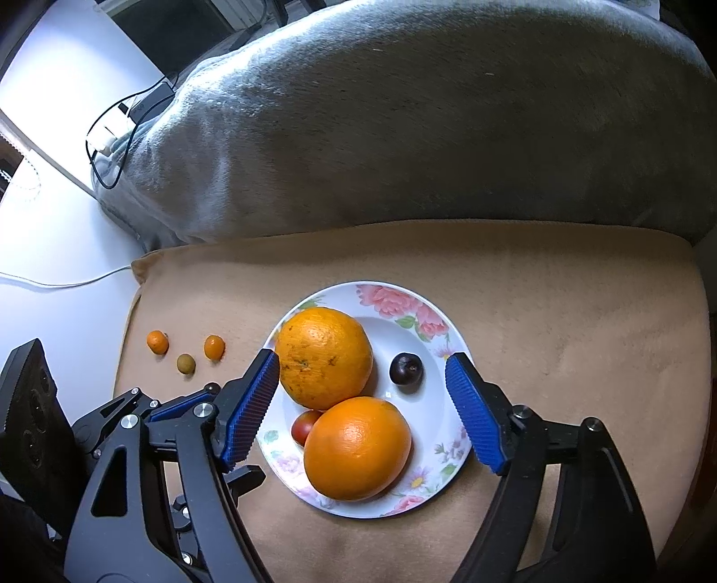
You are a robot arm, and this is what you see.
**Question:** What's the length of the vector from the plum at (x=406, y=368) to pixel (x=573, y=188)? A rough figure will do. Reply in plain English.
**Answer:** Roughly 0.18 m.

**Question:** What's the length of the vector from the cushion at (x=560, y=314) to the plate at (x=442, y=419)? A rough figure will do. Reply in plain English.
**Answer:** Roughly 0.12 m.

**Question:** What's the length of the vector from pixel (x=543, y=313) to pixel (x=149, y=359)? A rough figure will do. Reply in plain English.
**Answer:** Roughly 0.52 m.

**Question:** What's the length of the vector from pixel (x=209, y=163) to pixel (x=374, y=219)? A rough figure will do. Reply in plain English.
**Answer:** Roughly 0.15 m.

**Question:** What's the length of the vector from pixel (x=156, y=339) to pixel (x=417, y=85)? A rough figure will do. Reply in plain English.
**Answer:** Roughly 0.43 m.

**Question:** For this image, is pixel (x=543, y=313) less than 0.1 m away from the camera? (yes/no)
**Answer:** No

**Question:** Could you estimate how far pixel (x=156, y=339) is from the camera? A rough figure will do. Reply in plain English.
**Answer:** Roughly 0.32 m from the viewpoint.

**Question:** From where this photo was taken, how far away is the cushion at (x=560, y=314)? A rough figure will do. Reply in plain English.
**Answer:** About 0.17 m from the camera.

